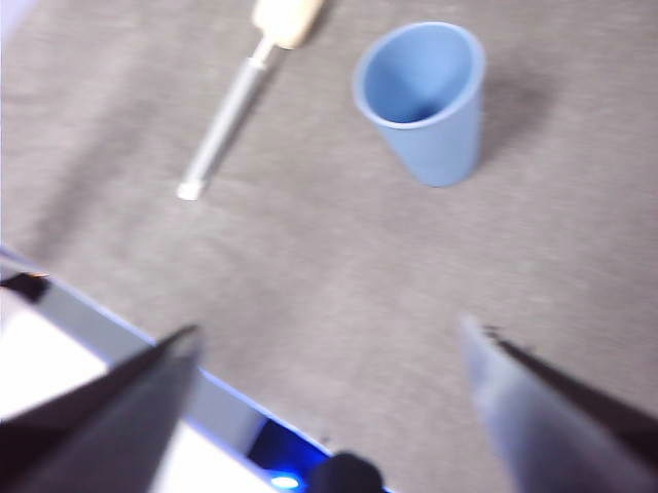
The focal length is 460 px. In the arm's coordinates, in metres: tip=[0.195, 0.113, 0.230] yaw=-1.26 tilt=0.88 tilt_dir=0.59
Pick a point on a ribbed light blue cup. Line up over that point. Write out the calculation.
Ribbed light blue cup: at (418, 77)
Where the gripper would land: (434, 420)
Error right in the image ≈ 0.016 m, after correcting for the viewing angle (in raw pixels, the point is left of the landing spot)
Error up in the image ≈ 0.243 m
Image right, in the arm's axes = (cos(yaw), sin(yaw)) = (cos(-1.26), sin(-1.26)) = (0.306, -0.952)
Image up, in the arm's axes = (-sin(yaw), cos(yaw)) = (0.952, 0.306)
Move = error right × image right + error up × image up = 0.016 × (0.306, -0.952) + 0.243 × (0.952, 0.306) = (0.236, 0.059) m
New position = tip + move = (0.195, 0.113) + (0.236, 0.059) = (0.431, 0.172) m
Length of the move = √(0.236² + 0.059²) = 0.243 m
Lined up to begin with (within 0.02 m)? 0.243 ≥ 0.02, so no
